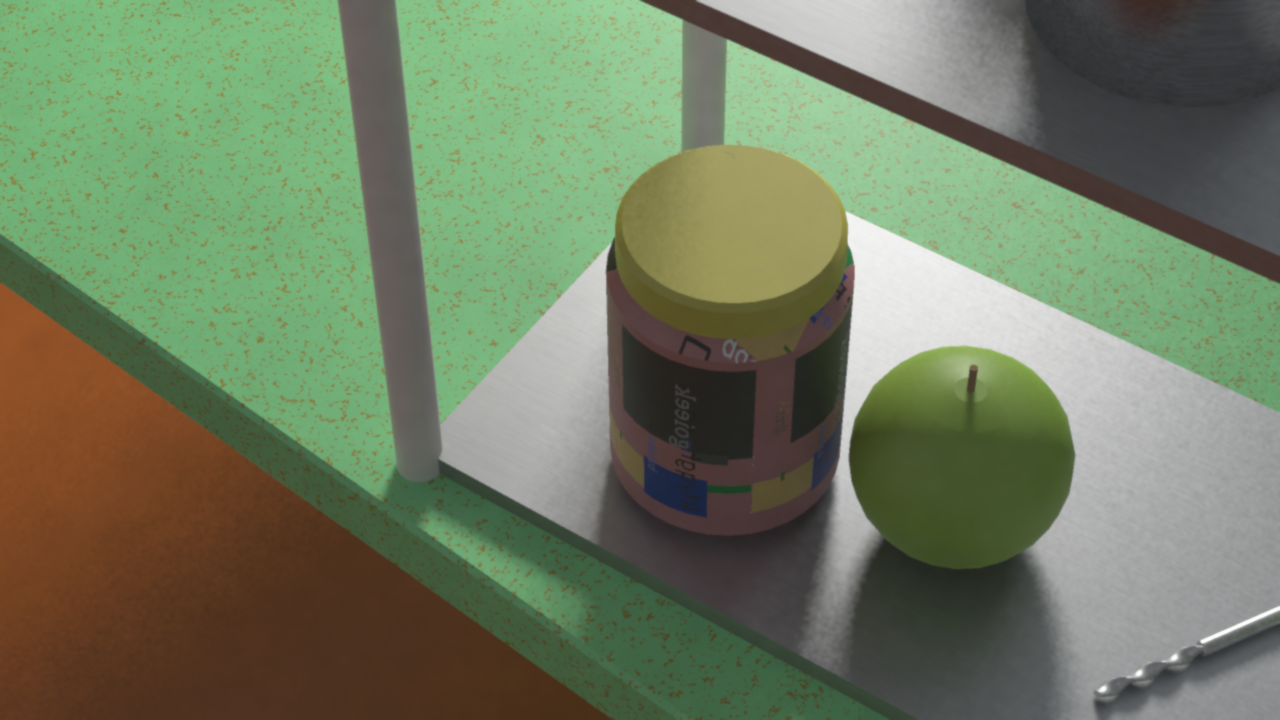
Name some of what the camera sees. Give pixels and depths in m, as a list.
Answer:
- jar (728, 338): 0.719 m

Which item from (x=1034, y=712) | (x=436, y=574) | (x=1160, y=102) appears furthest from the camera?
(x=436, y=574)

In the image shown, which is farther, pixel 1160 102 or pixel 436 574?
pixel 436 574

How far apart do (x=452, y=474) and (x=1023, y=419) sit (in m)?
0.188

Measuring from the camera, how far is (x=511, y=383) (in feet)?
2.734

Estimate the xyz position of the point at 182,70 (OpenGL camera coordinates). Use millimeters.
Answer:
(-172, 109, -946)

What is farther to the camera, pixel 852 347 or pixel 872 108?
pixel 872 108

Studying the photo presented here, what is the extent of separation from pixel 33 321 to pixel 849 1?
46.33 inches

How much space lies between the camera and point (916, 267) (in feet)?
2.843

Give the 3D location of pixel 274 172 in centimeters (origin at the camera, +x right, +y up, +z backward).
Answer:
(-13.2, 6.8, -91.0)

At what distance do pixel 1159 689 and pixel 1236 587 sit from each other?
4.7cm

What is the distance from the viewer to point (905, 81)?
1.893ft

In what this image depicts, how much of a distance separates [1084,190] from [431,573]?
1.053 feet

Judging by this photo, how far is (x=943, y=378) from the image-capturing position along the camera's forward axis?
752 millimetres

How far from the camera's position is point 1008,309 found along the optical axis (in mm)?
854

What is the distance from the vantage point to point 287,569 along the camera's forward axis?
5.066ft

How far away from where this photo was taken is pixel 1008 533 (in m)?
0.747

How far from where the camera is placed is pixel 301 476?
0.838 metres
